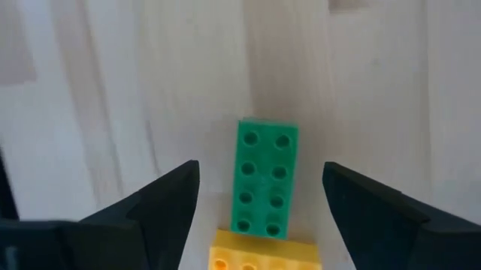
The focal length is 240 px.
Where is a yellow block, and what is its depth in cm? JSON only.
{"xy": [263, 251], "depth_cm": 13.8}
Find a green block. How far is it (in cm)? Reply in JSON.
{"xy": [263, 176], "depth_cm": 12.7}
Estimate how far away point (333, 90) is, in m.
0.136
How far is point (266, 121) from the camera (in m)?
0.131
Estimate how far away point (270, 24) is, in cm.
13.3
